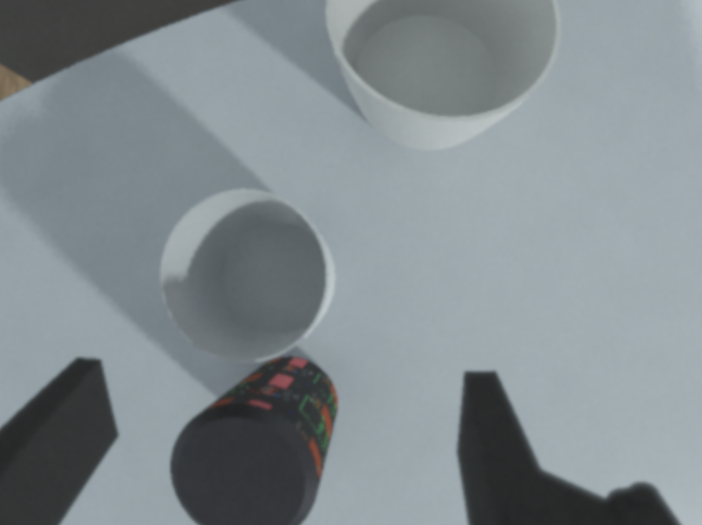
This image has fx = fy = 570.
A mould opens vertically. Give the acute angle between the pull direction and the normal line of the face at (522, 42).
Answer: 84°
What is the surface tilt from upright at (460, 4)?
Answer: 7°
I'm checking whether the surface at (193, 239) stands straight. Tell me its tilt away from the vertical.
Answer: 1°
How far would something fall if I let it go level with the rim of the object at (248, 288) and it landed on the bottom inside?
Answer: 8.8 cm
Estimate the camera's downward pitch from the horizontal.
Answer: 87°
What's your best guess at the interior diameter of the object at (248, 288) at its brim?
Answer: 6.7 cm
